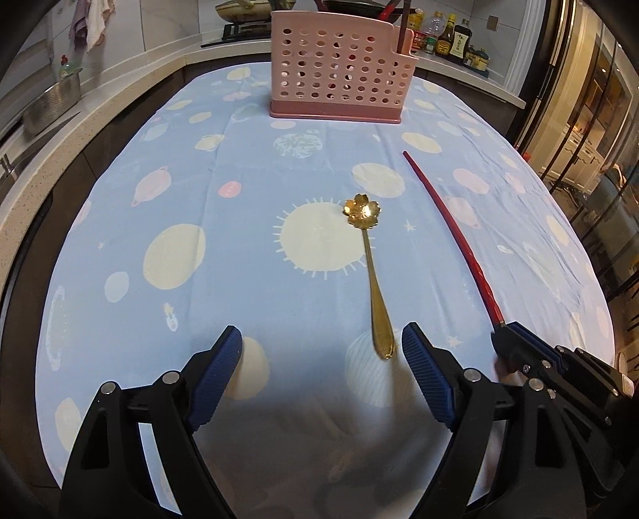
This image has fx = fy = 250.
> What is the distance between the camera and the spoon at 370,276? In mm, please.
roughly 155mm
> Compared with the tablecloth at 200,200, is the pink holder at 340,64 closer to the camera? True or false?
false
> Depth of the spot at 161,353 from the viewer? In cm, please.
roughly 11.4cm
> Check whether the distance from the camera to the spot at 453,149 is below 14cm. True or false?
false
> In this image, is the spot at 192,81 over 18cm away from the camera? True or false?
true
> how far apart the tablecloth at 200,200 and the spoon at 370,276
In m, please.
roughly 0.145m
